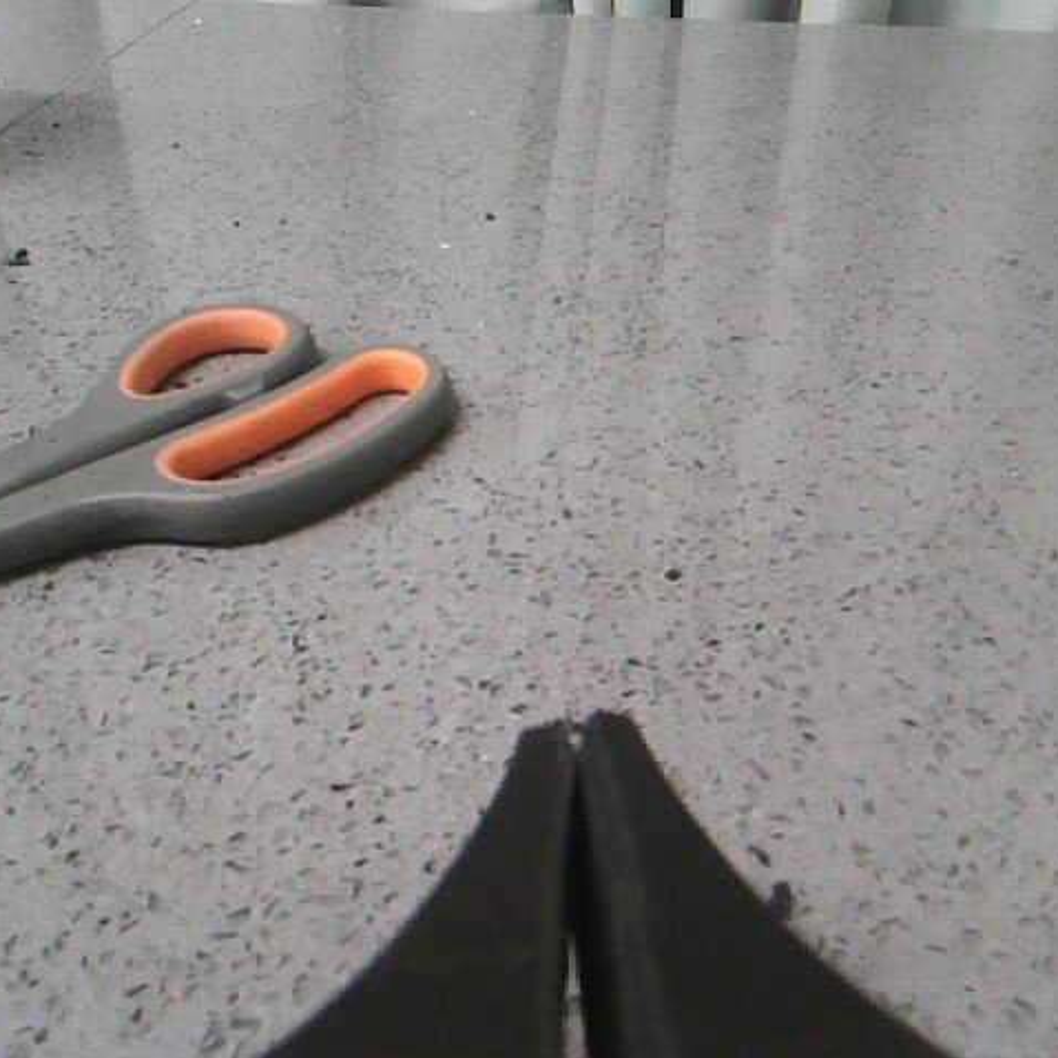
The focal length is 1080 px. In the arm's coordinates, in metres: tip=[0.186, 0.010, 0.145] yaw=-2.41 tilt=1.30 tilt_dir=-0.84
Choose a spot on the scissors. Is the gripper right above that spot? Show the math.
Scissors: at (129, 470)
Where the gripper would land: (597, 993)
Gap right in the picture ≈ -0.086 m
Gap up in the picture ≈ 0.099 m
Picture right, in the arm's axes = (cos(yaw), sin(yaw)) = (cos(-2.41), sin(-2.41)) = (-0.744, -0.668)
Picture up, in the arm's axes = (-sin(yaw), cos(yaw)) = (0.668, -0.744)
Move = gap right · picture right + gap up · picture up = -0.086 · (-0.744, -0.668) + 0.099 · (0.668, -0.744) = (0.130, -0.016) m
Target = tip + move = (0.186, 0.010) + (0.130, -0.016) = (0.316, -0.006) m
Distance to move = √(0.130² + (-0.016)²) = 0.131 m
Lined up (within 0.02 m)? 0.131 ≥ 0.02, so no
